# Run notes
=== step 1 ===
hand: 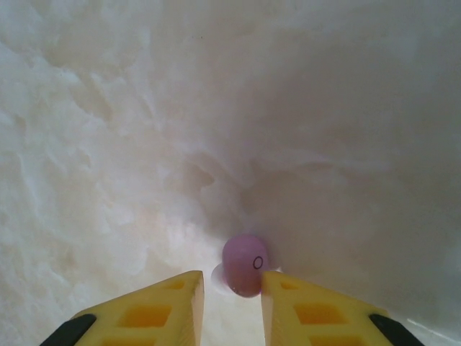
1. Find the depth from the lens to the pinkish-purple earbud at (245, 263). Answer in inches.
3.7in
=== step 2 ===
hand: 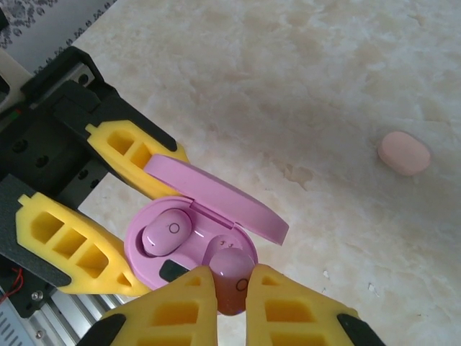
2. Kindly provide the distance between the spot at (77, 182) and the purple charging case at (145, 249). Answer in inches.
2.8in
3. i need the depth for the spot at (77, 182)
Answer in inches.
6.4in
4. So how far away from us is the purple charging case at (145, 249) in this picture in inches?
4.8in
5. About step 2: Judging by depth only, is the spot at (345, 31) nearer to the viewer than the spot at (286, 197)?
No
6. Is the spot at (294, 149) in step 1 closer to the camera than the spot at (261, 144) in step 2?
Yes
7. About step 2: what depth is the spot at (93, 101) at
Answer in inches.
5.0in
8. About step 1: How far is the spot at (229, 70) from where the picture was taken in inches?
3.6in
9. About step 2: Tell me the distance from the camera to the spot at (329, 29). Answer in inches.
17.9in
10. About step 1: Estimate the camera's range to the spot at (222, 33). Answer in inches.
3.6in
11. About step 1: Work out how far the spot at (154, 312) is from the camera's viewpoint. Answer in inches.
2.8in
